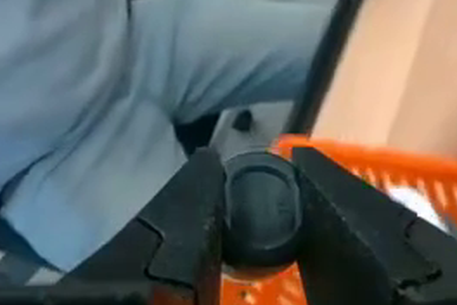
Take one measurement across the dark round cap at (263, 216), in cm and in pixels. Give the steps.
Actual size ≈ 2.0 cm
Edges: (263, 151), (263, 274)
Apparent size = 274 - 151 = 123 px
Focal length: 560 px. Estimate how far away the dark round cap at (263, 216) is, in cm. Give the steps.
Distance = focal length · actual size / apparent size = 560 · 2.0 / 123 = 9.1 cm
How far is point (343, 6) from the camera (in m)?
0.371
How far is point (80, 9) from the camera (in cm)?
76.0
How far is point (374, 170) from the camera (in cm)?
22.7
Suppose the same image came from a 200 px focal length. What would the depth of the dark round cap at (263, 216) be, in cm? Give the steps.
Distance = focal length · actual size / apparent size = 200 · 2.0 / 123 = 3.3 cm
